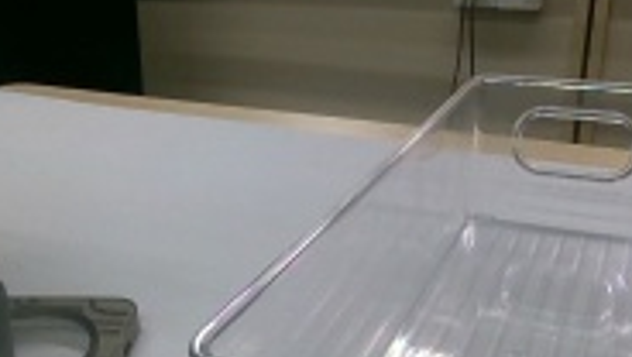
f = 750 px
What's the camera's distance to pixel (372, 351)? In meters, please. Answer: 0.260
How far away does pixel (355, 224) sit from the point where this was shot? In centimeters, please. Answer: 22.7
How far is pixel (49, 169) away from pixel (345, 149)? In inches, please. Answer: 7.4
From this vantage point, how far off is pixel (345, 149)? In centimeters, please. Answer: 49.2
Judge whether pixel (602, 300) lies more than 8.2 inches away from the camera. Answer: Yes.
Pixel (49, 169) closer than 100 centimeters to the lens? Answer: Yes.
